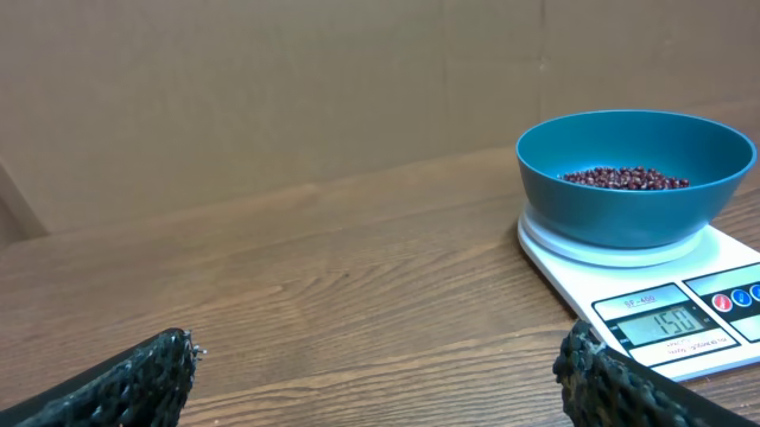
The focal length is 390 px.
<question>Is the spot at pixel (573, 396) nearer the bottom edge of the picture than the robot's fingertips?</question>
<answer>Yes.</answer>
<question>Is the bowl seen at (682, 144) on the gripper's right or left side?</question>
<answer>Right, no doubt.</answer>
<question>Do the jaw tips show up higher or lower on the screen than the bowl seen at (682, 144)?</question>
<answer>In the picture, the jaw tips appear lower than the bowl seen at (682, 144).</answer>
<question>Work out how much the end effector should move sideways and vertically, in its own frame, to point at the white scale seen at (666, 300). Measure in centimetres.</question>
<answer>You'd move 20.6cm right and 10.5cm down.</answer>
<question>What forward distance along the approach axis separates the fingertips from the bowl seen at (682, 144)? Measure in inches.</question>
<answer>10.6in forward.</answer>
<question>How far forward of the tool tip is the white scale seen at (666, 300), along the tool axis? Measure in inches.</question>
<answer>Approx. 5.9in.</answer>
